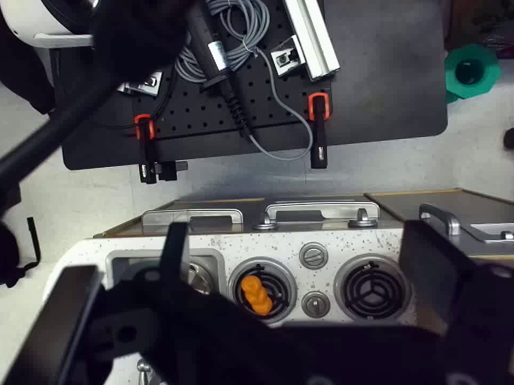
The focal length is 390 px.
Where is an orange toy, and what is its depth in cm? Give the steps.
Pixel: (252, 287)
Edges: (245, 277), (268, 313)
Apparent span = √((268 − 245)² + (313 − 277)²) = 43 px
True span ≈ 7.8 cm
Distance = focal length × true span / apparent span = 390 × 7.8 / 43 = 70.7 cm
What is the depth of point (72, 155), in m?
0.698
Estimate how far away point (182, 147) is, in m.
0.669
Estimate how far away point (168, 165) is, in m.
0.693
